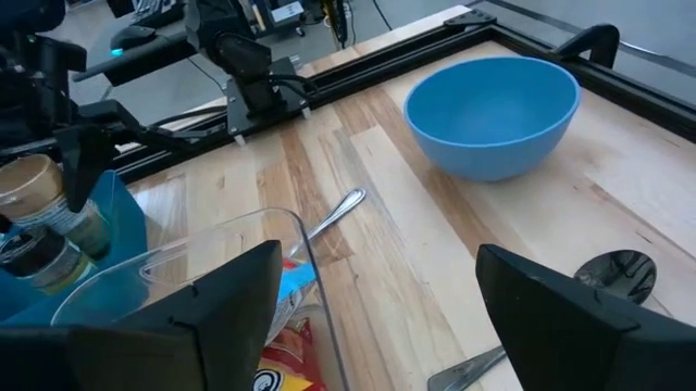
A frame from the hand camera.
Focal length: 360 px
Scanning the image from right to left, would you reach the spoon at (620, 272) after or before the gripper? Format: JSON
=> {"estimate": "before"}
After exchanging the two side halves of this picture, would the right half contain the blue bowl at (489, 110)? Format: JSON
=> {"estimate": "no"}
If the camera pans steadily, which direction, left or right, keeps the spoon at (620, 272) in view the longest? Format: JSON
=> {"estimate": "right"}
